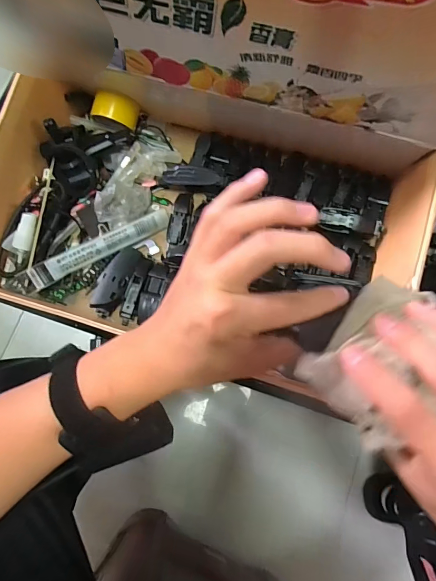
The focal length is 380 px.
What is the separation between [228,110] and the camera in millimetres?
462

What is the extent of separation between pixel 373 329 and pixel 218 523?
0.708 m

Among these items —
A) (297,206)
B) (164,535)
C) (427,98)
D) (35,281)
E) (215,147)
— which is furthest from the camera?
(164,535)

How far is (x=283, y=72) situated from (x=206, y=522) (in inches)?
31.62

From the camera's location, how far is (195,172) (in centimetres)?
44.2

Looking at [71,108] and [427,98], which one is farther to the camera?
[71,108]

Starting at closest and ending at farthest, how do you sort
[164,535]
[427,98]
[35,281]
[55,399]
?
[55,399] < [427,98] < [35,281] < [164,535]

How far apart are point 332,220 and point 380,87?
136 millimetres

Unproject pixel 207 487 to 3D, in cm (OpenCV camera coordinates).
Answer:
(-2.3, 41.7, 79.7)

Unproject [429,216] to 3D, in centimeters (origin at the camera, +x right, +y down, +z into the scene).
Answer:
(18.6, -6.5, 33.1)

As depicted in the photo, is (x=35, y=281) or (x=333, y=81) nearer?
(x=333, y=81)

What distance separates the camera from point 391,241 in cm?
38.7

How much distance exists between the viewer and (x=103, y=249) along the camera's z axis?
42.4 cm

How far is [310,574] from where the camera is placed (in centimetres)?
70.0

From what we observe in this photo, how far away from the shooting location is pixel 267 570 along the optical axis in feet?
2.328

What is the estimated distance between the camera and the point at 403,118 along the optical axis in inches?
12.44

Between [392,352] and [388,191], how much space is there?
0.287m

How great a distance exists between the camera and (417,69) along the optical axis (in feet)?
0.900

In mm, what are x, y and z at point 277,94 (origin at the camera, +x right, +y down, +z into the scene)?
(53, -176, 338)

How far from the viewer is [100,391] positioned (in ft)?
0.787

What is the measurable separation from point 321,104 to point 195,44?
0.119 meters

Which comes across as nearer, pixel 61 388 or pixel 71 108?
pixel 61 388

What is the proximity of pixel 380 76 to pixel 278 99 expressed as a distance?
8.9 centimetres
